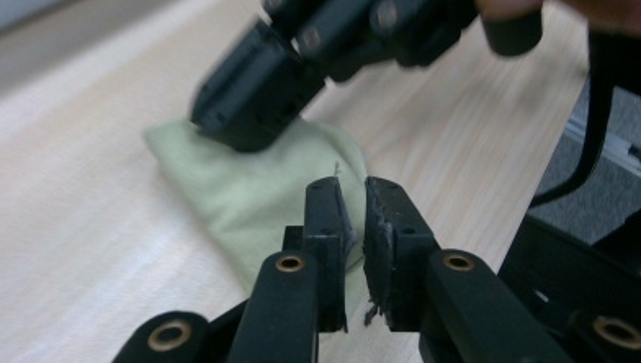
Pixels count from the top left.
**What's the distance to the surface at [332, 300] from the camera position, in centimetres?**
Somewhere near 8 centimetres.

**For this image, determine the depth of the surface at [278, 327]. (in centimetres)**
About 5 centimetres from the camera.

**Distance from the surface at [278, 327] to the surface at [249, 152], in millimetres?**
Estimated: 68 millimetres.

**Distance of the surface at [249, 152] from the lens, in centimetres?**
Roughly 11 centimetres.

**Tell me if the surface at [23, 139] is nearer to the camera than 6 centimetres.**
no

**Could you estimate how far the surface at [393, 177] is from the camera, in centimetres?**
About 16 centimetres.

